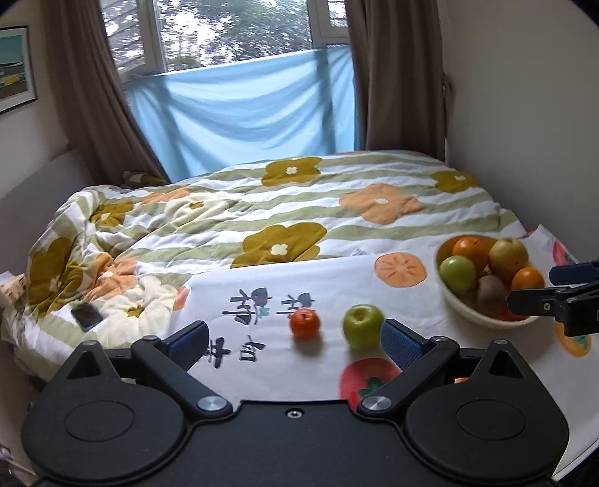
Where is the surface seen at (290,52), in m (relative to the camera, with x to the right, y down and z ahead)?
(-0.025, -1.148, 1.240)

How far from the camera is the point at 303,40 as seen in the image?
1.212 meters

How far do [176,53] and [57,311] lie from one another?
4.735 feet

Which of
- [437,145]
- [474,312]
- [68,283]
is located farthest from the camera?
[437,145]

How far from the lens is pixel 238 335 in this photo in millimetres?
356

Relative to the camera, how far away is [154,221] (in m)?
1.010

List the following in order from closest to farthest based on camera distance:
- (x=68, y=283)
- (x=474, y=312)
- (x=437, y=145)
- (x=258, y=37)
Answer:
1. (x=474, y=312)
2. (x=68, y=283)
3. (x=258, y=37)
4. (x=437, y=145)

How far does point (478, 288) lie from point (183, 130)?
5.414 feet

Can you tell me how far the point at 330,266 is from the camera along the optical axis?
443 mm

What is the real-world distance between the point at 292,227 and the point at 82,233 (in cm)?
78.5

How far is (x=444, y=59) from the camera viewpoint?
1.054m

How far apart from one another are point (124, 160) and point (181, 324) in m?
1.552

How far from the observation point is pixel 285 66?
4.209ft

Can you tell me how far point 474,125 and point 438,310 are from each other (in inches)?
47.92

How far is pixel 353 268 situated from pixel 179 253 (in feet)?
2.141

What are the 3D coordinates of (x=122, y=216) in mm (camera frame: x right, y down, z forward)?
(-742, -187, 1030)

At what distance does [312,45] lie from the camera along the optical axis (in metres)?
1.232

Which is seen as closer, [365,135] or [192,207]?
[192,207]

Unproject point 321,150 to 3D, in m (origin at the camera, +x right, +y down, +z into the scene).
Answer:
(0.159, -0.659, 1.602)

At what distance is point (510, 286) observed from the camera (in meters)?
0.325

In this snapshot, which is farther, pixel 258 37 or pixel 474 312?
pixel 258 37

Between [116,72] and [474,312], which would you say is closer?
[474,312]

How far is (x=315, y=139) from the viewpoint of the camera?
1557 mm
